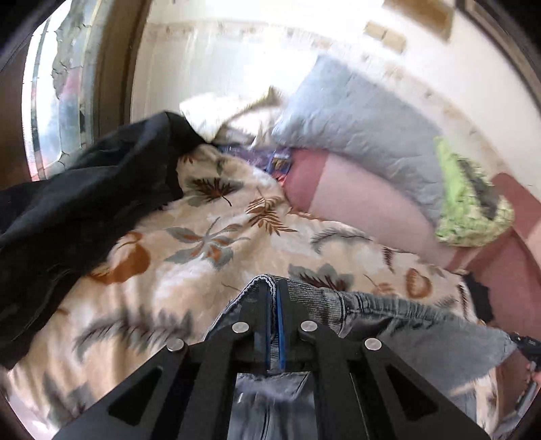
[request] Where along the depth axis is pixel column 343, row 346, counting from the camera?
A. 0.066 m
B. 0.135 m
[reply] A. 0.066 m
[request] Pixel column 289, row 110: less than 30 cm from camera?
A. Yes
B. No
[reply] B. No
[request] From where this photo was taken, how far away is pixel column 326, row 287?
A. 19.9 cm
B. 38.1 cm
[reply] B. 38.1 cm
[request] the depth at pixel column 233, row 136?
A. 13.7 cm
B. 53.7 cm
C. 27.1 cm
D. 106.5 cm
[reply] B. 53.7 cm
